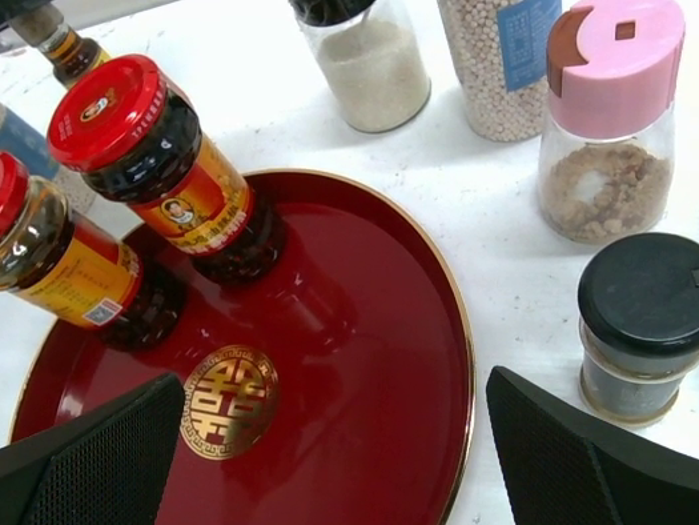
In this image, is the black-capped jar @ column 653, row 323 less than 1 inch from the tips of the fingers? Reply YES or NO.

NO

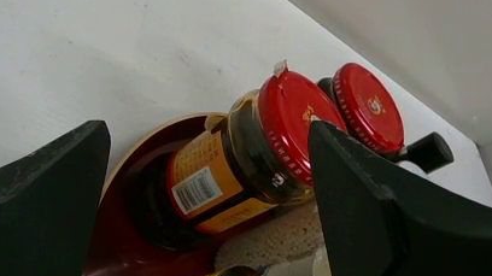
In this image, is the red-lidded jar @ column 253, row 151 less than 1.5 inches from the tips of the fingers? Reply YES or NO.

NO

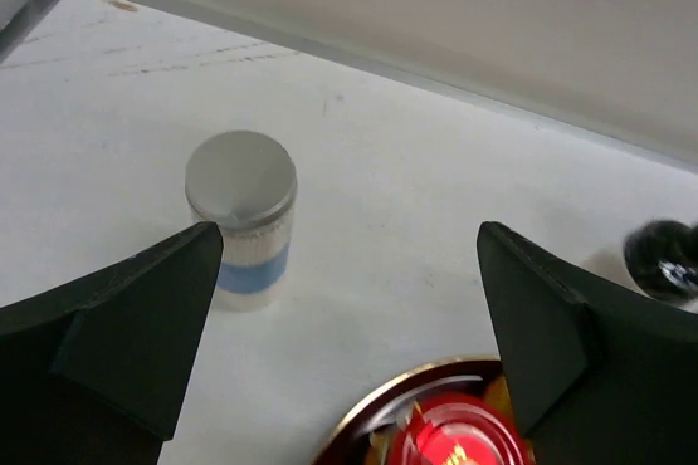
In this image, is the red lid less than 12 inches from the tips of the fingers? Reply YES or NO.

YES

